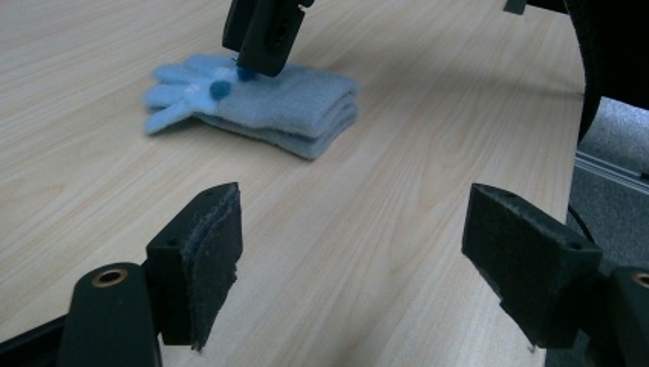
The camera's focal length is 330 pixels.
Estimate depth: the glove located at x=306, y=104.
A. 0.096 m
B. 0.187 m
B
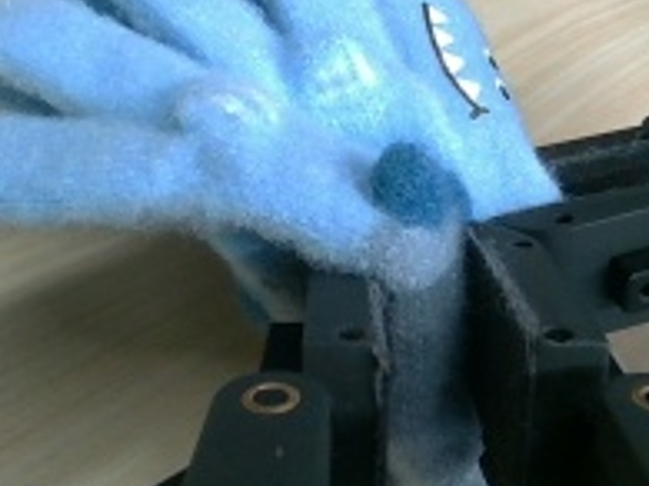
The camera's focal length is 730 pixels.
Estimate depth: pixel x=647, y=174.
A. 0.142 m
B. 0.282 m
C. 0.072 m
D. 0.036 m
A
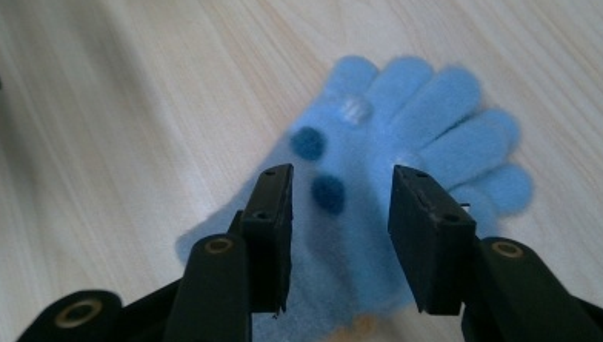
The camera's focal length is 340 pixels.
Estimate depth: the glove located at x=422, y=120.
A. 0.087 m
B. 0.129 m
B
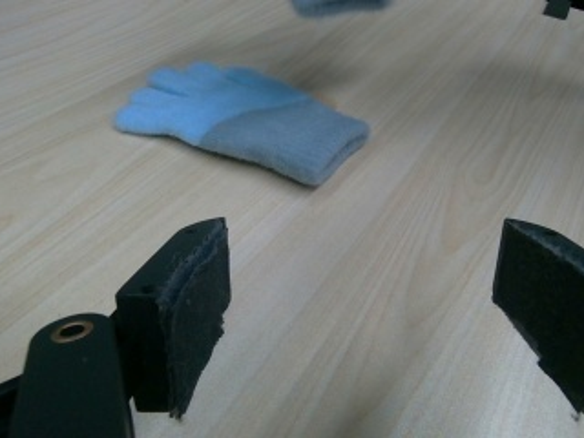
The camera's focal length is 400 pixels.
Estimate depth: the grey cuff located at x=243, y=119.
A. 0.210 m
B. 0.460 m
A
